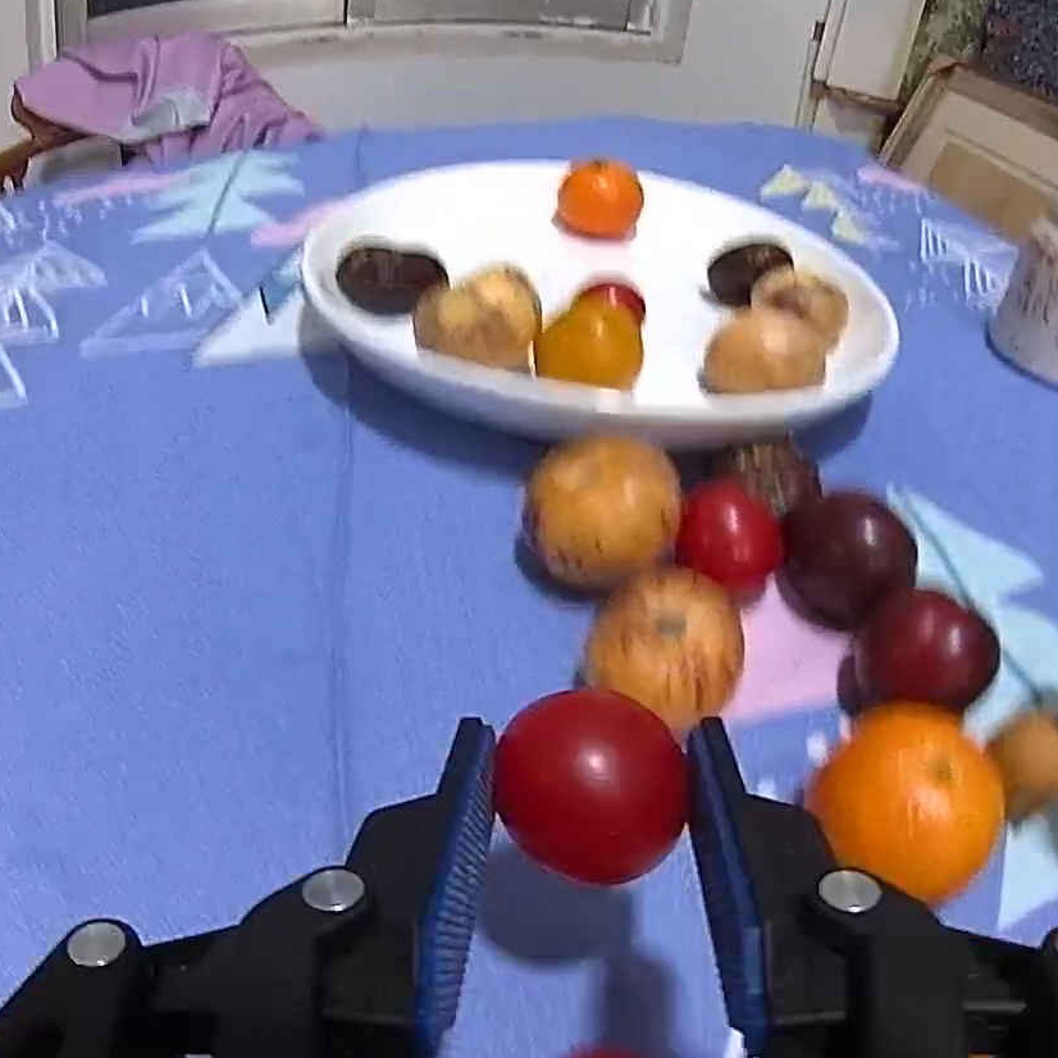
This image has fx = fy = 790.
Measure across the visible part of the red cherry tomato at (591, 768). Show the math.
Actual size ≈ 3.0 cm
Edges: (591, 689), (591, 884)
Apparent size = 884 - 689 = 195 px
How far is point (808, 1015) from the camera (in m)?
0.065
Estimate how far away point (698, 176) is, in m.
0.526
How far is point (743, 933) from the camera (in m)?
0.075
